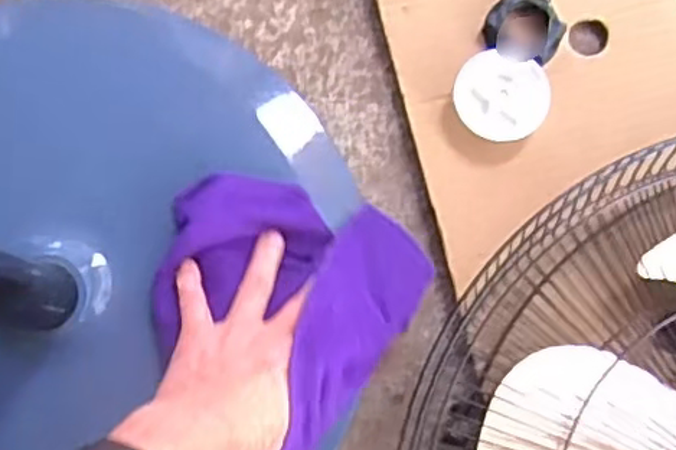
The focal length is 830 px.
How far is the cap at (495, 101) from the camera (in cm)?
56.2
